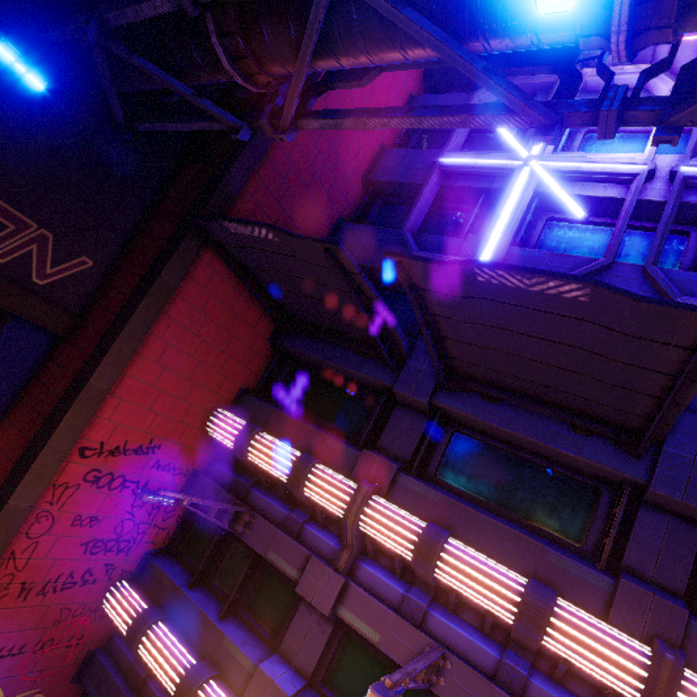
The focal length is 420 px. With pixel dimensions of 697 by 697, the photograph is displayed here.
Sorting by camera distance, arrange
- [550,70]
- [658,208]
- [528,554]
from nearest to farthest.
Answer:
1. [550,70]
2. [528,554]
3. [658,208]

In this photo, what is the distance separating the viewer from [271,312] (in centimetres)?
1125

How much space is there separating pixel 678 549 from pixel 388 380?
599cm

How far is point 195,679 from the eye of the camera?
8.20 m

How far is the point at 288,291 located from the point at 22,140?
19.3 feet

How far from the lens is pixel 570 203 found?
371 inches

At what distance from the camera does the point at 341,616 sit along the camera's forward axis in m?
8.18

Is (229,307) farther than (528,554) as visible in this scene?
Yes

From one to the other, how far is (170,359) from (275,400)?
321cm

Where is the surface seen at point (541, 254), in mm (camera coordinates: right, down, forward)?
(4484, -2169, 9808)

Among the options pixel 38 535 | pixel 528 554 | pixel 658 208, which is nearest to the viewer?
pixel 528 554

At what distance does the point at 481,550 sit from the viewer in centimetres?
772

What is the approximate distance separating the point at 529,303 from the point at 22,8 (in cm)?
1021

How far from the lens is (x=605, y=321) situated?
16.7 ft

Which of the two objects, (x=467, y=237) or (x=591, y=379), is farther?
(x=467, y=237)

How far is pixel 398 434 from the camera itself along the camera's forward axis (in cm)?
975

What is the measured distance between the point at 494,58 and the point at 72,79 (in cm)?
824

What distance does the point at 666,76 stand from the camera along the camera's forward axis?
9.98 metres

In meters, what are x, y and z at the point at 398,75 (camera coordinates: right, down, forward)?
(1.60, -8.67, 13.40)

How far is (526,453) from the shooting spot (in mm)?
8618

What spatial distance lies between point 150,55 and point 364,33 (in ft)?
14.4

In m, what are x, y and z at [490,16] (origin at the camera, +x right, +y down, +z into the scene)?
(1.38, -3.23, 4.12)

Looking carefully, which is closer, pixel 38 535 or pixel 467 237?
pixel 38 535
